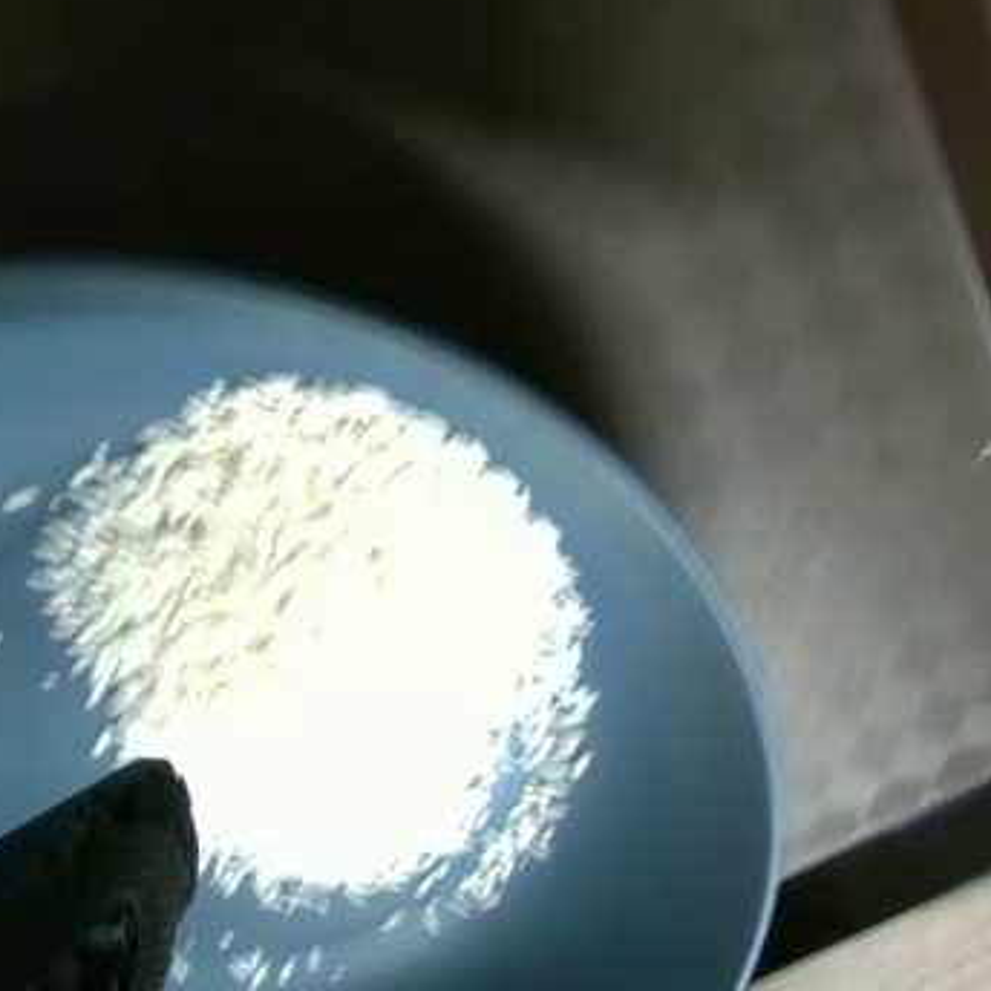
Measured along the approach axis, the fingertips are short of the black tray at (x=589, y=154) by 10.8 centimetres.
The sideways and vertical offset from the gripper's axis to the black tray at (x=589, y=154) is 0.1 centimetres right and 5.0 centimetres up.
